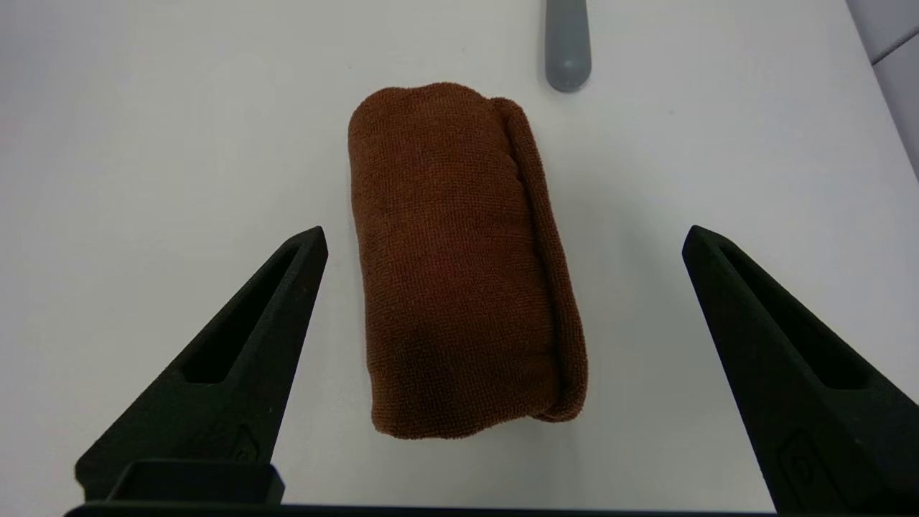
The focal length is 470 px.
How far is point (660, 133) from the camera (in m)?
0.257
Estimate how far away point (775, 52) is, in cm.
28.8
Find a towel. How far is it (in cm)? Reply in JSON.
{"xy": [459, 266], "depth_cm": 15.7}
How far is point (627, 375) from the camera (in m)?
0.215
